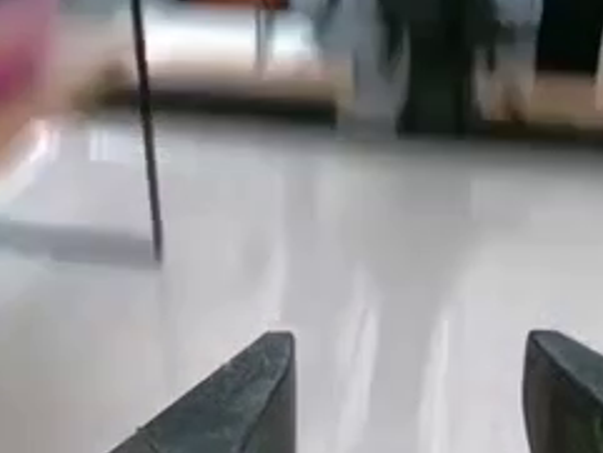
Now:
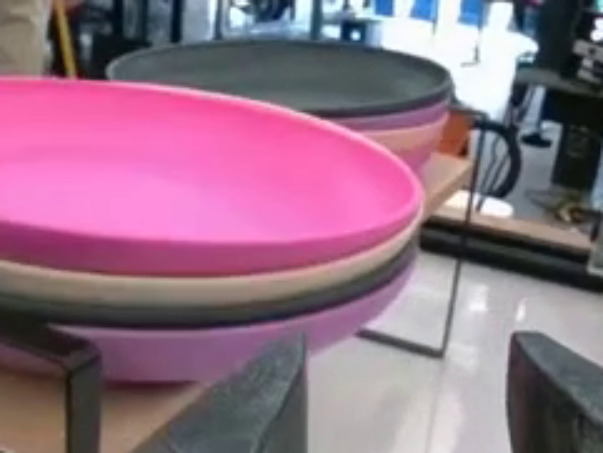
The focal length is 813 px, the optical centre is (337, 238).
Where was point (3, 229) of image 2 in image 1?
out of view
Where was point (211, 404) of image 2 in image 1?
on the gripper
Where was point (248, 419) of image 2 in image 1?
on the gripper
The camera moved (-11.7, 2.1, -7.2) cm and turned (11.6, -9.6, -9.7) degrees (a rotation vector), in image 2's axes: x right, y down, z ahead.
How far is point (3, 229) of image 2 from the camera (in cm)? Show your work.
Same point in image 1: out of view, so can't triangulate
Depth by eye ≈ 19.3 cm
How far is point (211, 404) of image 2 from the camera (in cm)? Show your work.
Same point in image 1: it moves with the camera, so can't triangulate
Depth by eye ≈ 8.2 cm
